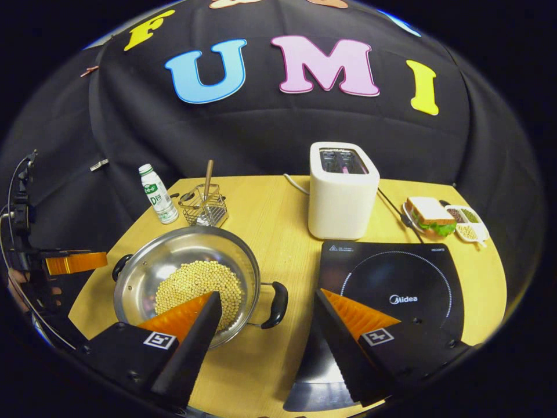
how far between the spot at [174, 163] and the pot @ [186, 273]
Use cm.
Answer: approx. 61.9cm
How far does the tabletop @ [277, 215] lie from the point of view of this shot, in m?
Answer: approx. 0.497m
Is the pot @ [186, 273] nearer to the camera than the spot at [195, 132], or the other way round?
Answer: the pot @ [186, 273]
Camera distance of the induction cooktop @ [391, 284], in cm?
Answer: approx. 23.1cm
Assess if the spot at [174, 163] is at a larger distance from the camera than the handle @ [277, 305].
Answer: yes
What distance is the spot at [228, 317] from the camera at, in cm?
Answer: approx. 25.4cm
